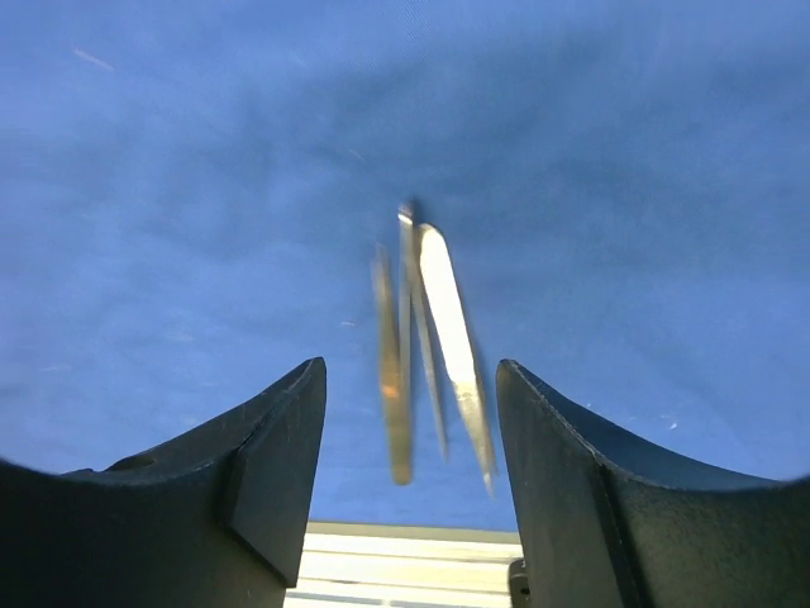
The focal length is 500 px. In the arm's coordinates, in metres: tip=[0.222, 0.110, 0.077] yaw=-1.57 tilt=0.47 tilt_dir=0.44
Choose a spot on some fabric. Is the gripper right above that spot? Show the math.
Fabric: at (211, 158)
Going straight down, the gripper lands at: (442, 295)
Error right in the picture ≈ -0.088 m
Error up in the picture ≈ 0.051 m
Picture right, in the arm's axes = (cos(yaw), sin(yaw)) = (cos(-1.57), sin(-1.57)) = (0.001, -1.000)
Picture up, in the arm's axes = (-sin(yaw), cos(yaw)) = (1.000, 0.001)
Move = error right * picture right + error up * picture up = -0.088 * (0.001, -1.000) + 0.051 * (1.000, 0.001) = (0.051, 0.088) m
New position = tip + move = (0.222, 0.110) + (0.051, 0.088) = (0.273, 0.198) m
Length of the move = sqrt(0.051^2 + 0.088^2) = 0.102 m
Lined up (within 0.02 m)? 0.102 >= 0.02, so no
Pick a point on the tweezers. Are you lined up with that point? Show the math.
Tweezers: at (434, 256)
Going straight down, the gripper lands at: (442, 295)
Error right in the picture ≈ -0.003 m
Error up in the picture ≈ 0.016 m
Picture right, in the arm's axes = (cos(yaw), sin(yaw)) = (cos(-1.57), sin(-1.57)) = (0.001, -1.000)
Picture up, in the arm's axes = (-sin(yaw), cos(yaw)) = (1.000, 0.001)
Move = error right * picture right + error up * picture up = -0.003 * (0.001, -1.000) + 0.016 * (1.000, 0.001) = (0.016, 0.003) m
New position = tip + move = (0.222, 0.110) + (0.016, 0.003) = (0.238, 0.113) m
Length of the move = sqrt(0.016^2 + 0.003^2) = 0.016 m
Lined up (within 0.02 m)? 0.016 < 0.02, so yes
